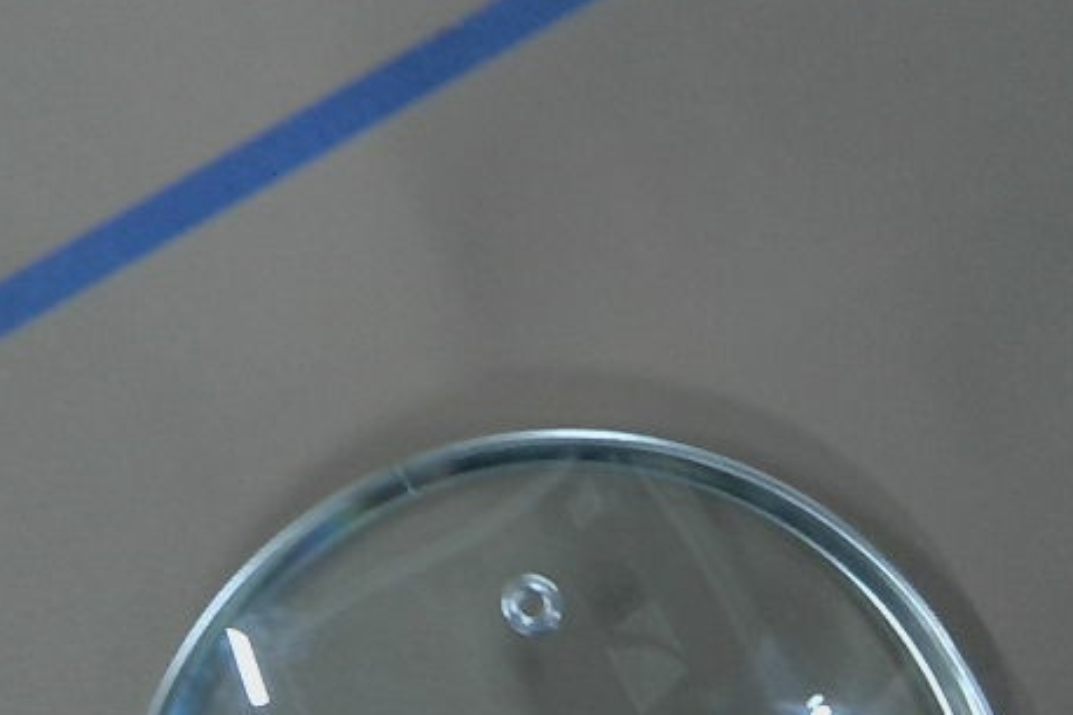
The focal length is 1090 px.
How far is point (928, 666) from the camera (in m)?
0.219
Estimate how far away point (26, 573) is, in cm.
22.3
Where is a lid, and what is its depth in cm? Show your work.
Position in the image: (561, 638)
Edges: (188, 641), (950, 641)
Size in the image = 950 - 188 = 762 px
Real size ≈ 15.4 cm
Depth = focal length * real size / size in the image = 1090 * 15.4 / 762 = 22.0 cm
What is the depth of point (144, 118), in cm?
22.5
